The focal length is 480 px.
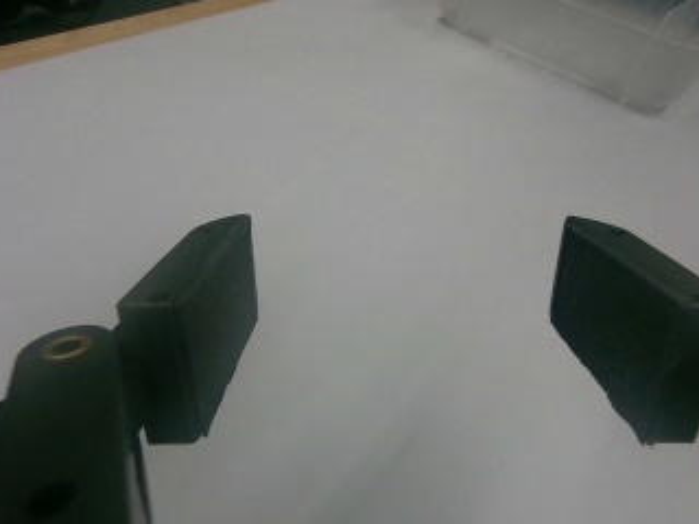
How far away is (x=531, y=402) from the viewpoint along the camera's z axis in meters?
0.175

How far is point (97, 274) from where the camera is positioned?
0.201m

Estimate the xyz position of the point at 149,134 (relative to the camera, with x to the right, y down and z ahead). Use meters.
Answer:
(-0.111, -0.071, 0.271)

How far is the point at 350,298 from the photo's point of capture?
203mm

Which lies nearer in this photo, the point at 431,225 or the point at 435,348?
the point at 435,348

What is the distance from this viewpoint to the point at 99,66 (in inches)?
12.47

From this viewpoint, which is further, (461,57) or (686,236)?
(461,57)

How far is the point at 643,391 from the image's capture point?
0.248ft

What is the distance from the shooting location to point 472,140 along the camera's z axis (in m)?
0.297

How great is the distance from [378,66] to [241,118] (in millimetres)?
125

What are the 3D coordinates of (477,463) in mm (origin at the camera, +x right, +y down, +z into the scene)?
(43, 68, 158)

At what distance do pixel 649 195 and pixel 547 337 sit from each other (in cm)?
14.3

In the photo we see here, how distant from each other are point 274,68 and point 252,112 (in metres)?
0.062

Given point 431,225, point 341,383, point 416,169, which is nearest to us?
point 341,383

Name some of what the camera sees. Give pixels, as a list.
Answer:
- clear box (612, 42)

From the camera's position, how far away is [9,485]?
0.165 ft

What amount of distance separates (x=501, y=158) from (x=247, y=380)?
20.2 cm

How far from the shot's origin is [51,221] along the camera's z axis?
8.62 inches
